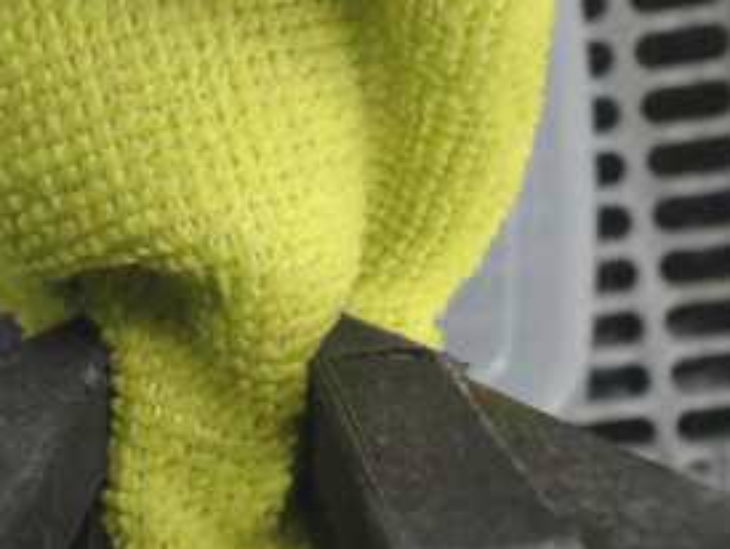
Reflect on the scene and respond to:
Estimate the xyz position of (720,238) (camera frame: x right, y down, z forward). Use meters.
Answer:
(0.092, -0.009, 0.447)

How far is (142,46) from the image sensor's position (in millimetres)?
130

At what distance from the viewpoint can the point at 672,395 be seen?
459 mm

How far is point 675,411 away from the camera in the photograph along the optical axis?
0.46m

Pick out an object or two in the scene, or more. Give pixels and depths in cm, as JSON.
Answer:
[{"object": "yellow cloth", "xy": [115, 9], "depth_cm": 13.0}]

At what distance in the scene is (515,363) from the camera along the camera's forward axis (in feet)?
1.20

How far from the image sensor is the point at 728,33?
0.43 metres

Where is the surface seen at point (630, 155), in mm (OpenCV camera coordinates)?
(68, -31, 442)

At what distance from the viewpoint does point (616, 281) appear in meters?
0.46

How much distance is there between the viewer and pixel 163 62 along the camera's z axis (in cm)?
13.0

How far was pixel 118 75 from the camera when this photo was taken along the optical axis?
0.426 ft
